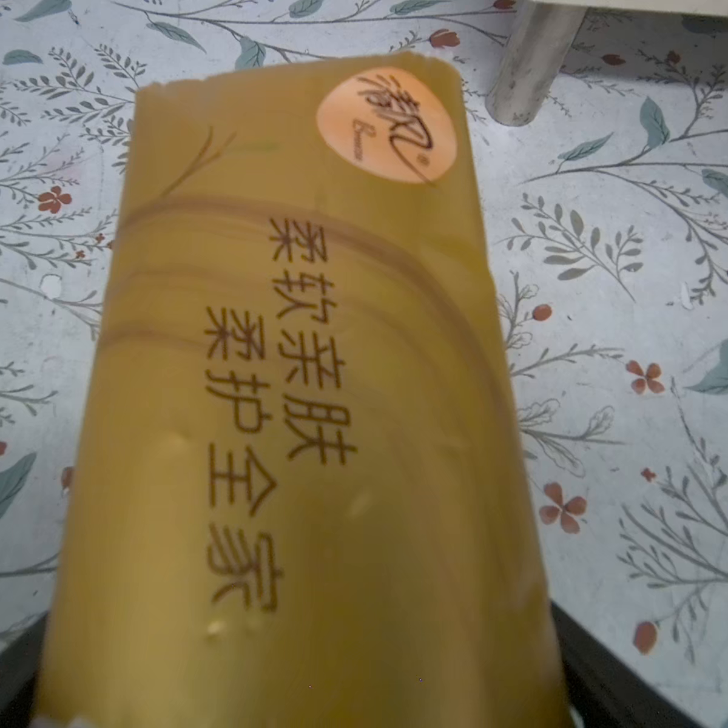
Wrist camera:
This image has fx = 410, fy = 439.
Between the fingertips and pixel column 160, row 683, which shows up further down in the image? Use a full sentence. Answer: In the image, pixel column 160, row 683 appears further down.
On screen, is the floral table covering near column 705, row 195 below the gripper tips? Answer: No.
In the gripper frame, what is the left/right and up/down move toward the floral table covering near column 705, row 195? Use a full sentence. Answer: The gripper is lined up with the floral table covering near column 705, row 195 once it moves 6.1 inches to the right and 2.8 inches up.
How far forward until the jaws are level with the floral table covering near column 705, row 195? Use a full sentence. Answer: Ignoring sideways offset, the floral table covering near column 705, row 195 is ahead of the fingertips along the gripper's axis by 4.3 inches.
